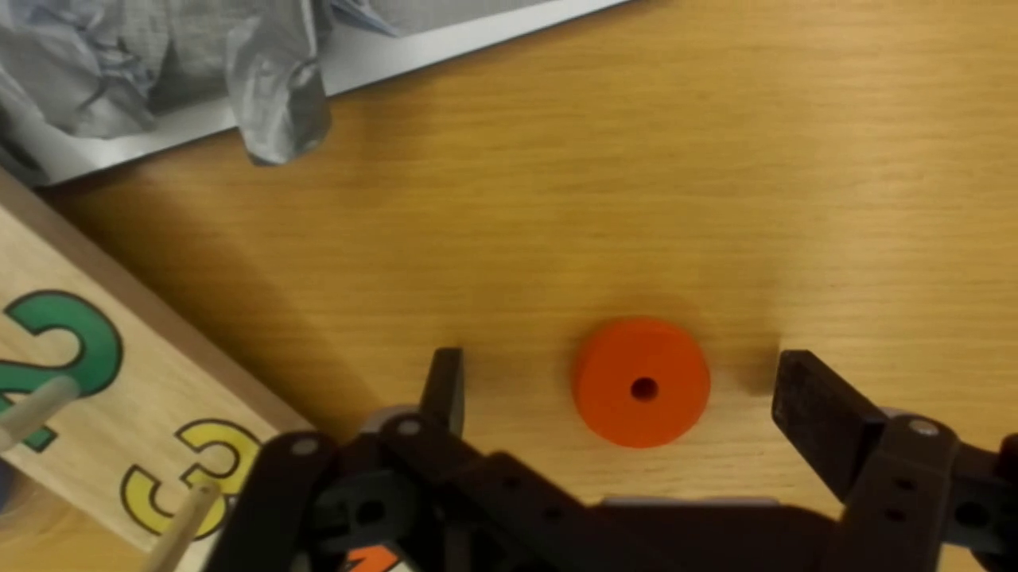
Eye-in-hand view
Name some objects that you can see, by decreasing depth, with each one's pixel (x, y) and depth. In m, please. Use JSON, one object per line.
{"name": "orange wooden disc", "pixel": [640, 382], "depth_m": 0.162}
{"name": "wooden number peg board", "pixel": [161, 411], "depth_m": 0.142}
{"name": "silver duct tape", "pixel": [193, 64], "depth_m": 0.125}
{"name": "silver duct tape", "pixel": [64, 62], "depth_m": 0.122}
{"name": "silver duct tape", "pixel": [276, 91], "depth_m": 0.114}

